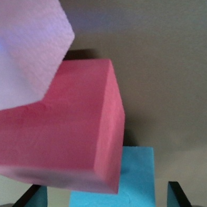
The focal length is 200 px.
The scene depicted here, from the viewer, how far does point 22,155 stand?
0.282 feet

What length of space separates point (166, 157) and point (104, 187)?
10.9cm

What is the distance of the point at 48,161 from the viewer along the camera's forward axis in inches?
3.24

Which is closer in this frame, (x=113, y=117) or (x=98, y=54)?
(x=113, y=117)

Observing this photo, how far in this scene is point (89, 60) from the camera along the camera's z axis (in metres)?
0.108

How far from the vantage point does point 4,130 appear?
94mm

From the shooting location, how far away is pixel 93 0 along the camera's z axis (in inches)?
4.34

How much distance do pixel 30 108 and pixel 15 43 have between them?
3.6 centimetres

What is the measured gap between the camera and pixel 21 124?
0.308ft

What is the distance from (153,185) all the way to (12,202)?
0.233 meters

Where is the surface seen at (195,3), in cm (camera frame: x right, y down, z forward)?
(4.8, -5.3, 10.5)

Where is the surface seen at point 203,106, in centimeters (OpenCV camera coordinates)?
(7.6, 0.2, 14.8)

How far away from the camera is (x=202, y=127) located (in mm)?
162

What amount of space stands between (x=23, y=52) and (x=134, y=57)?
0.074 metres

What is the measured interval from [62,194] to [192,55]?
22.6 cm

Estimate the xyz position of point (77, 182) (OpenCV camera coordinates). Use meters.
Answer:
(-0.012, 0.038, 0.098)

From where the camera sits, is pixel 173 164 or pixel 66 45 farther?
pixel 173 164

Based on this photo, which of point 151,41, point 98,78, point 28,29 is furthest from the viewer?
point 151,41

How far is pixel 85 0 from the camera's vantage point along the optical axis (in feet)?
0.364

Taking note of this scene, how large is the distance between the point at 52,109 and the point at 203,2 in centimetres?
9.4

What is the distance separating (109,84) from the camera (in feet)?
0.337

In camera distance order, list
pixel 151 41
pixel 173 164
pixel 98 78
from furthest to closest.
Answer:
pixel 173 164, pixel 151 41, pixel 98 78

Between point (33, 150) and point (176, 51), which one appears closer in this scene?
point (33, 150)
